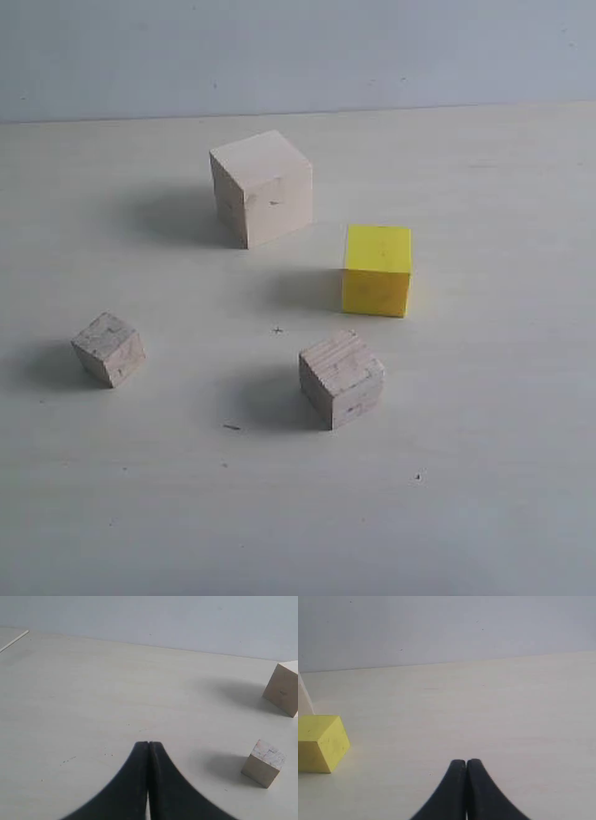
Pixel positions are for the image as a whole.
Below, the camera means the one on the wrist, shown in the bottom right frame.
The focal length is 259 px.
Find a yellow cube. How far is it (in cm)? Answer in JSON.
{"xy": [319, 742], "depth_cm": 35.0}
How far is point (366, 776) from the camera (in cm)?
36.9
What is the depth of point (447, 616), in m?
0.63
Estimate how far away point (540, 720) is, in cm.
45.6
